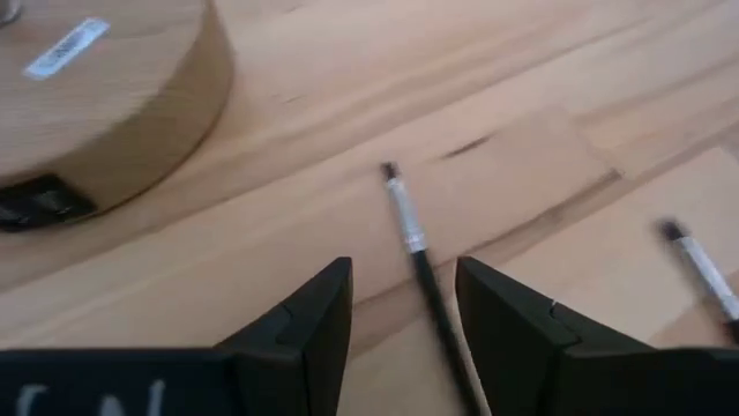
How far does the arm still need to advance before the fingertips are even with the silver ferrule located at (413,236) (cm)? Round it. Return JSON. Answer: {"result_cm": 3}
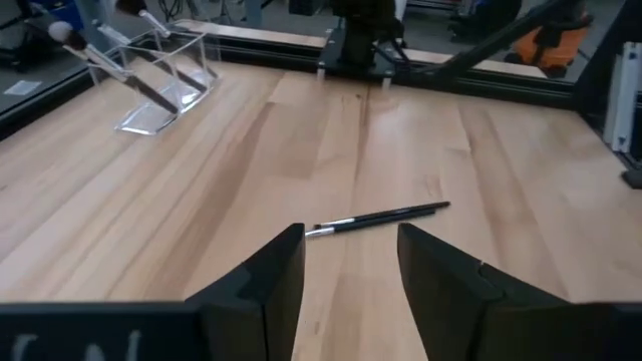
How far does the arm still need to advance before the fingertips are even with the holder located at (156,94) (cm)? Round it. Return JSON. Answer: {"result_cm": 30}
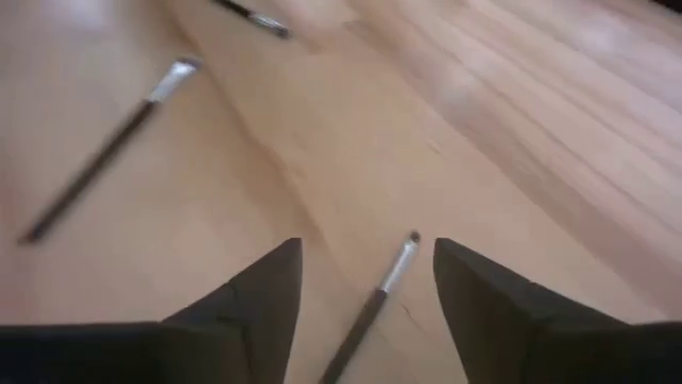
How far does the arm still need to advance before the fingertips are even with the slim dark-handled brush located at (185,65) (cm)? Round it. Return JSON. Answer: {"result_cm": 17}
